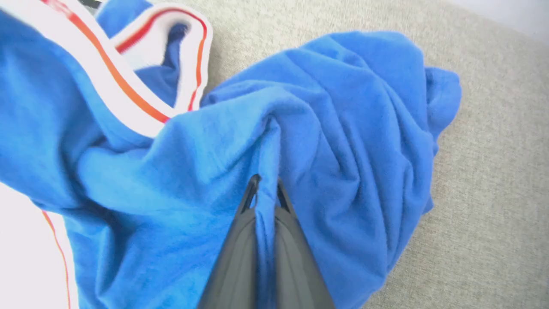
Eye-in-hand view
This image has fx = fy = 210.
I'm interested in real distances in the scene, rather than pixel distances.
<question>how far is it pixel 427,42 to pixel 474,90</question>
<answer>0.061 meters</answer>
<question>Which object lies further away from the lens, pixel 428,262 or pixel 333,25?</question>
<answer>pixel 333,25</answer>
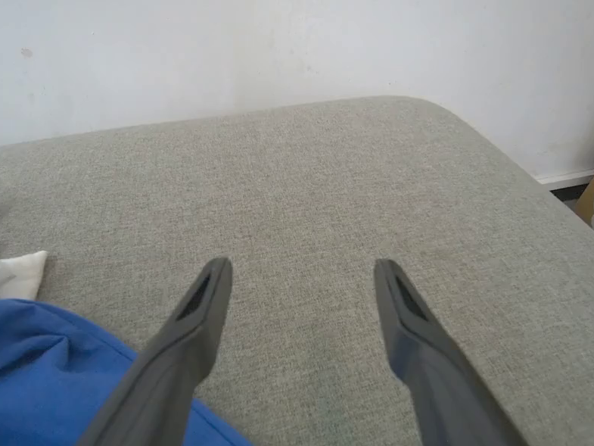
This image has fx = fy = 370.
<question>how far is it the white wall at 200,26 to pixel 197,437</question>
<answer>0.405 meters</answer>
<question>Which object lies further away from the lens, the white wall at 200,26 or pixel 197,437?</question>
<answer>the white wall at 200,26</answer>
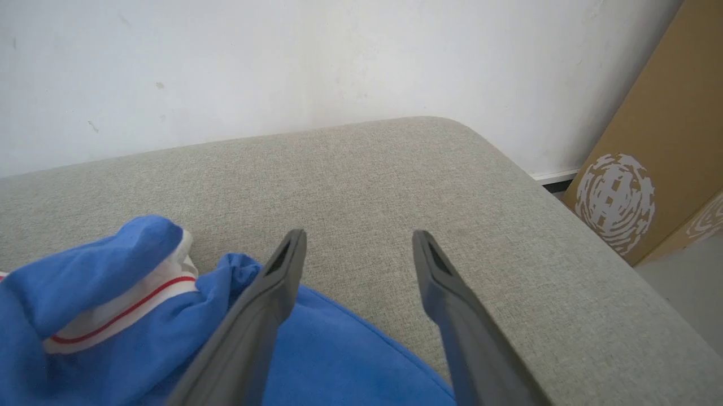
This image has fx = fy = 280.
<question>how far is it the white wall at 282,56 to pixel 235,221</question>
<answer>0.291 meters</answer>
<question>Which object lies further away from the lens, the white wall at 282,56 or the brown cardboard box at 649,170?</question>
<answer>the brown cardboard box</answer>
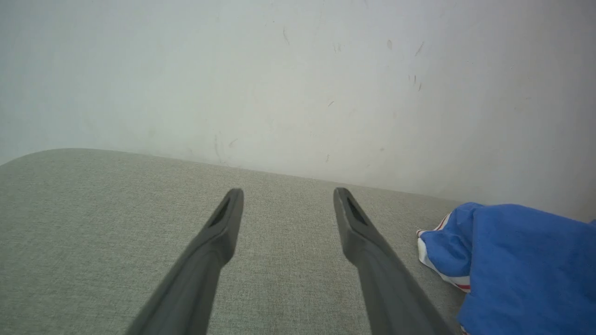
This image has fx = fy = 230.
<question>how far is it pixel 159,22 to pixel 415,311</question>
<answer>0.538 meters</answer>
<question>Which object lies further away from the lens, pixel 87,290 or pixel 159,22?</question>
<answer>pixel 159,22</answer>
